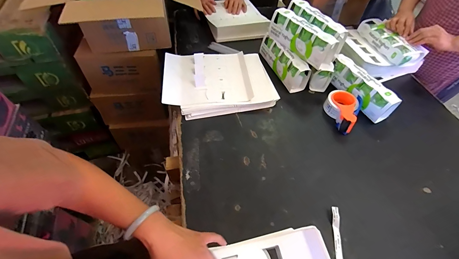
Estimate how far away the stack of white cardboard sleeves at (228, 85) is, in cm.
82.9
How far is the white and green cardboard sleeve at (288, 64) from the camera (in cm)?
89.0
